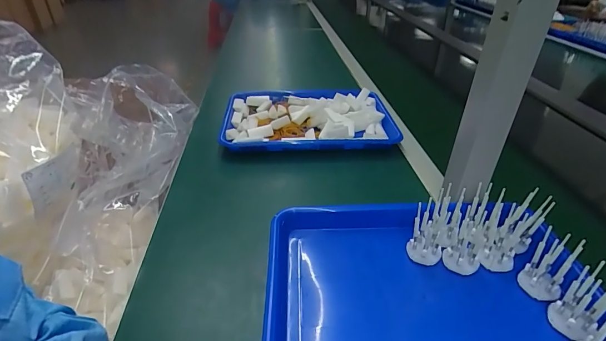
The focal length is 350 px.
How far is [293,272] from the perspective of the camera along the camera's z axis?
1.303 feet

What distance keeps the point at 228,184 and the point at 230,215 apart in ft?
0.25

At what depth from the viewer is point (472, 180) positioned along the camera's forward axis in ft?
1.42

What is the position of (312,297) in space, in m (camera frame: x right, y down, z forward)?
(0.010, 0.131, 0.360)

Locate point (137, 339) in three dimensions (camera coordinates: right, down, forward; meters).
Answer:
(-0.165, 0.169, 0.348)

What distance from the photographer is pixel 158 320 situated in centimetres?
36.8

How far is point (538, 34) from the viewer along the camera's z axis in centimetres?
35.3

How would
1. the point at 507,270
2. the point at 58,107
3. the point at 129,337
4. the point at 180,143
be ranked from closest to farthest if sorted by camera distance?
the point at 129,337 → the point at 507,270 → the point at 58,107 → the point at 180,143

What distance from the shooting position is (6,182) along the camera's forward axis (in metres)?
0.43

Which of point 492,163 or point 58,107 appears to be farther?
point 58,107

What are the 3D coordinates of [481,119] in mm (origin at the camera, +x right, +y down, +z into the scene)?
(210, -61, 410)

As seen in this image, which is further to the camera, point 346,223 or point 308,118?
point 308,118

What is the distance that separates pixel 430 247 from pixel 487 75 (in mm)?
204

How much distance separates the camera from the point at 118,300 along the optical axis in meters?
0.48

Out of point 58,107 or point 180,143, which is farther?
point 180,143

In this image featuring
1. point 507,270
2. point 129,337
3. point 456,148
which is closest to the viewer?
point 129,337

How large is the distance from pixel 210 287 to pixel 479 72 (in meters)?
0.40

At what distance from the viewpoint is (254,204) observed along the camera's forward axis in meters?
0.51

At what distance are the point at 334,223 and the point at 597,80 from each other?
2031 millimetres

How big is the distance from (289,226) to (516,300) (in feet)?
0.86

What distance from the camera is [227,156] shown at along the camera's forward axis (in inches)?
24.67

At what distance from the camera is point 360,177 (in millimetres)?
601

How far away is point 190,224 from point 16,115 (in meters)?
0.31
